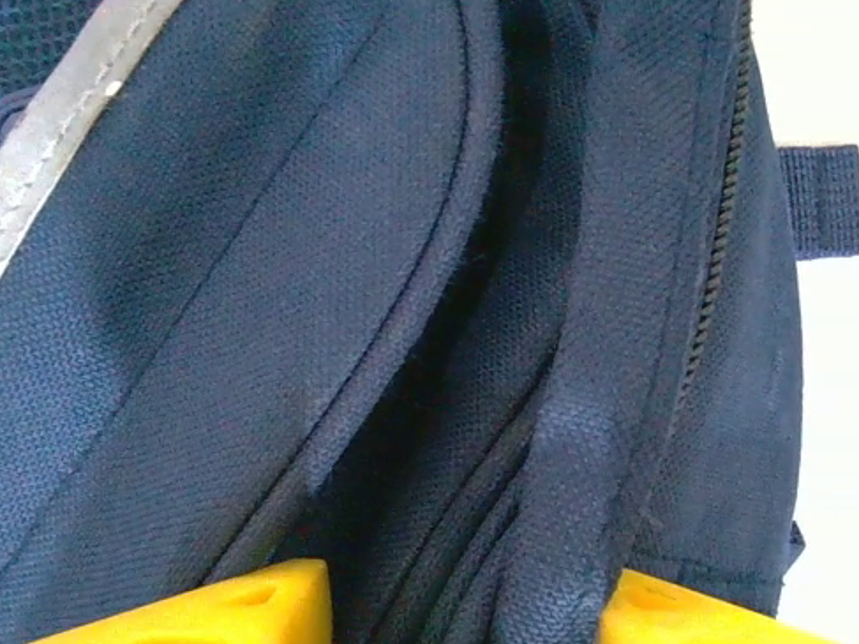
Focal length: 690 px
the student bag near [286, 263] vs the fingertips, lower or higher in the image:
higher
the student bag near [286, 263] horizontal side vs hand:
left
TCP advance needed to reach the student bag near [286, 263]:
22 mm
